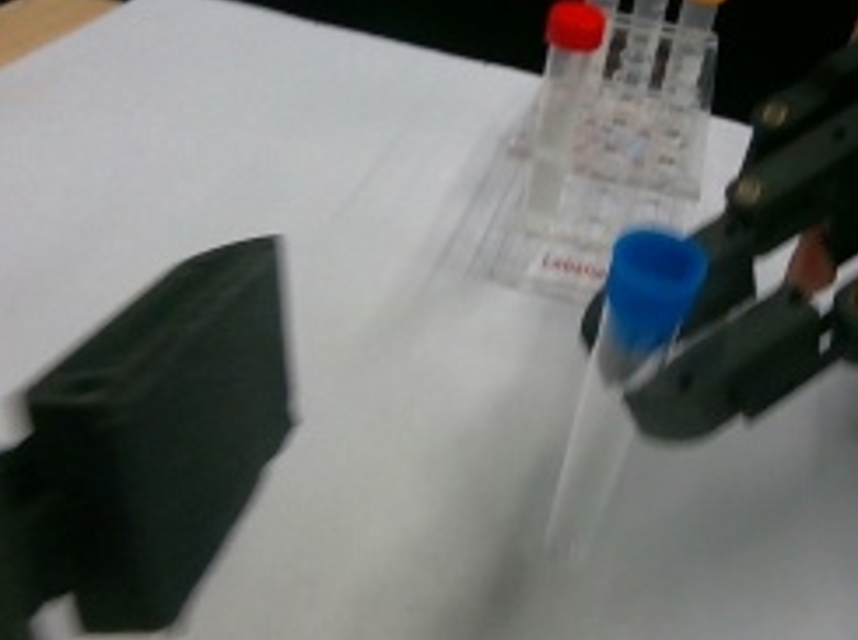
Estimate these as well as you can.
Query: the blue cap how wide
Roughly is fine.
Result: 15 millimeters
Query: Length of the blue cap (longest side)? Roughly is fine.
Result: 22 millimeters
Query: depth of the blue cap
Roughly is fine.
Result: 145 millimeters
